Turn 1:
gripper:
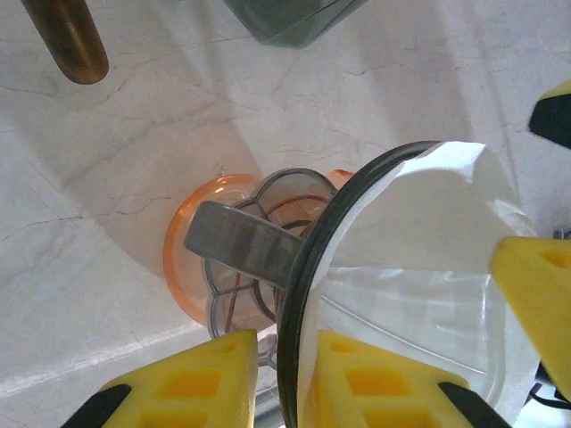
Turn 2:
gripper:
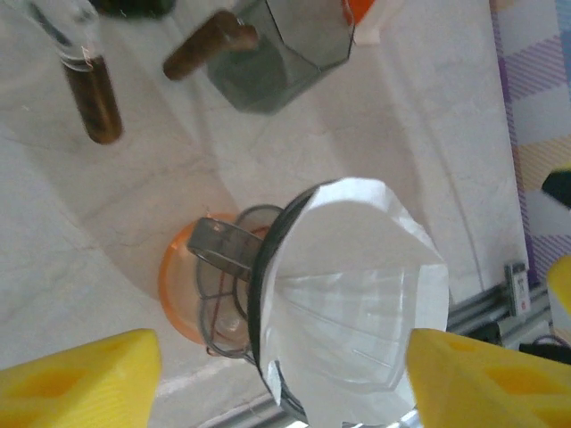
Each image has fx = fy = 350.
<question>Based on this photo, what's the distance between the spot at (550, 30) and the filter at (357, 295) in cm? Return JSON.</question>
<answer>{"value_cm": 71.3}</answer>
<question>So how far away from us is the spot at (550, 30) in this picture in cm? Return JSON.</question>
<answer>{"value_cm": 61.6}</answer>
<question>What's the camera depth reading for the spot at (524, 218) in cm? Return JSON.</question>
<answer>{"value_cm": 67.4}</answer>
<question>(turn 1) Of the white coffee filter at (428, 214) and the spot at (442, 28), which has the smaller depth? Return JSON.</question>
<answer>{"value": "white coffee filter at (428, 214)"}</answer>
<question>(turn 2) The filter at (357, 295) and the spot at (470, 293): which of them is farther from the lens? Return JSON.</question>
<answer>{"value": "spot at (470, 293)"}</answer>
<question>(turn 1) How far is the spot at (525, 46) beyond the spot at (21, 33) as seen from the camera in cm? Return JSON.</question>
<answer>{"value_cm": 26.4}</answer>
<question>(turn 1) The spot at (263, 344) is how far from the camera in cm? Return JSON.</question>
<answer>{"value_cm": 15.3}</answer>
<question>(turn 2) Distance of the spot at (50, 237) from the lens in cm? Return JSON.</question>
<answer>{"value_cm": 22.8}</answer>
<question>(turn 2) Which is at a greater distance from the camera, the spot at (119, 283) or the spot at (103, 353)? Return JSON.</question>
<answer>{"value": "spot at (119, 283)"}</answer>
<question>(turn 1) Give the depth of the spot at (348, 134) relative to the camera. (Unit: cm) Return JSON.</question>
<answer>{"value_cm": 29.6}</answer>
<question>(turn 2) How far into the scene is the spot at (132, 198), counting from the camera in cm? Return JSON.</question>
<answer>{"value_cm": 25.9}</answer>
